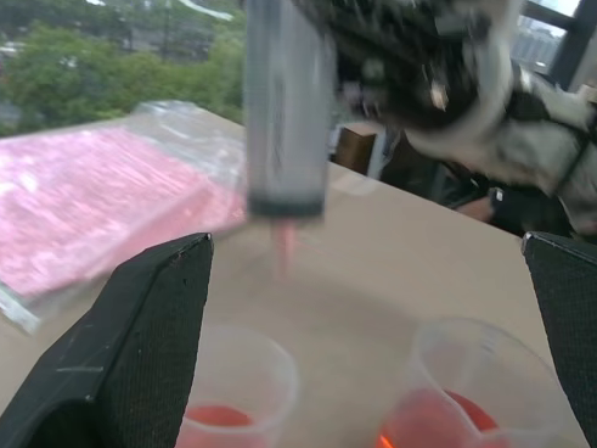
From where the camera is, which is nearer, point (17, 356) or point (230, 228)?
point (17, 356)

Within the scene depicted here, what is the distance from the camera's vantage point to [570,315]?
0.080 meters

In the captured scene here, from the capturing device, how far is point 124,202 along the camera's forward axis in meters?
0.485

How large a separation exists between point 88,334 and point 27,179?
0.476m

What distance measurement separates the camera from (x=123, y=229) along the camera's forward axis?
1.477 feet

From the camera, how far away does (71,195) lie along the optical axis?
0.473 metres

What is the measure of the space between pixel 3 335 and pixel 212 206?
0.238 m

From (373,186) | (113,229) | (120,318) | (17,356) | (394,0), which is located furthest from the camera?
(373,186)

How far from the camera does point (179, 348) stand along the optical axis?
80mm

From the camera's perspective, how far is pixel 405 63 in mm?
204

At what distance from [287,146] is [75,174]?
1.198 feet

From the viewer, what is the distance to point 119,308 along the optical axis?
68mm

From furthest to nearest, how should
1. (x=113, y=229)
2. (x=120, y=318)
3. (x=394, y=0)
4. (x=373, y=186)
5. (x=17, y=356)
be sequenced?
(x=373, y=186)
(x=113, y=229)
(x=17, y=356)
(x=394, y=0)
(x=120, y=318)

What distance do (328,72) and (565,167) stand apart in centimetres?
14.1

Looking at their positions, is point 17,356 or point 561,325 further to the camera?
point 17,356

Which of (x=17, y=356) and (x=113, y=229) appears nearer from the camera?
(x=17, y=356)

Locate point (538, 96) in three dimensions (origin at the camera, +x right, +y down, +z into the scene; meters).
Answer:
(0.118, -0.063, 0.228)

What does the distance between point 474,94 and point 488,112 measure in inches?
0.42

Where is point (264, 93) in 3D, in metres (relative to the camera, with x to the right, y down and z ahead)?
(-0.014, -0.056, 0.205)

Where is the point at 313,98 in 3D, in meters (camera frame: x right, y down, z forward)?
(0.007, -0.055, 0.208)

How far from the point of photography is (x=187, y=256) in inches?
3.38

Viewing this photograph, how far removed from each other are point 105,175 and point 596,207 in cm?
45.4

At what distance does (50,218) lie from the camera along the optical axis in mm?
435
